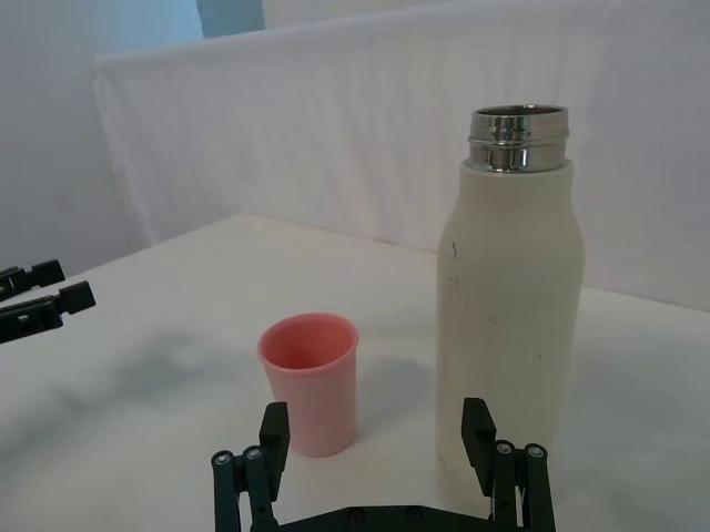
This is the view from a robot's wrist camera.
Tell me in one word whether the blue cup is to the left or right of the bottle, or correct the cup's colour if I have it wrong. Pink
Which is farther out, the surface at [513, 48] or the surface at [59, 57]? surface at [59, 57]
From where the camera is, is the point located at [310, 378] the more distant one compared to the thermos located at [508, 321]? yes
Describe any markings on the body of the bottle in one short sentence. It has a few small dark scuffs or scratches.
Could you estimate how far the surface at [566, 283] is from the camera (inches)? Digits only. 7.5
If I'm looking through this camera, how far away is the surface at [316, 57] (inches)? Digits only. 22.8
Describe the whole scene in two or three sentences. A pink cup and a cream bottle with a shiny metal neck stand on a white table, with white fabric hanging behind them. Black gripper fingers reach in from the bottom edge, and more black gripper-like parts show at the left.
